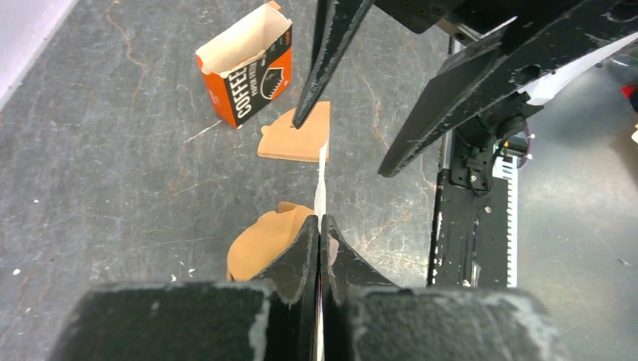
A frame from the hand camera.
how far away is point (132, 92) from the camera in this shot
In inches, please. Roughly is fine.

21

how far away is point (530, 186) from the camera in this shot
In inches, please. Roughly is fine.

21

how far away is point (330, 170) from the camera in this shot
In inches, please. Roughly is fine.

21

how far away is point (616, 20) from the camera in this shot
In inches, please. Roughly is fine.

4

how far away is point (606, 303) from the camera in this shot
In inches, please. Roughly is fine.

19

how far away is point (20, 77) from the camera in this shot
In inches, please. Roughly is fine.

21

